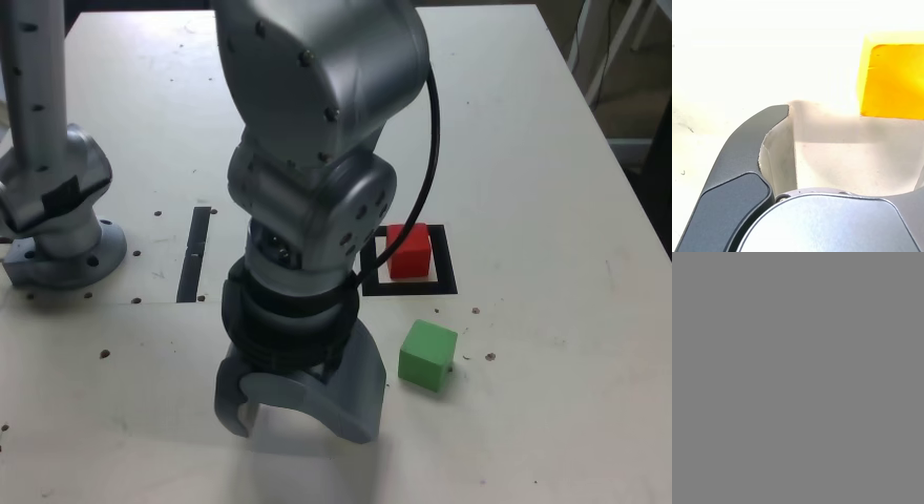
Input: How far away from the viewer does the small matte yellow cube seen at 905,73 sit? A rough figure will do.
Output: Looks like 10 centimetres.
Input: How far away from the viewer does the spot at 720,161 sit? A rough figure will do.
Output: Looks like 8 centimetres.
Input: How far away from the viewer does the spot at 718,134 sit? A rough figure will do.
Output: Looks like 20 centimetres.
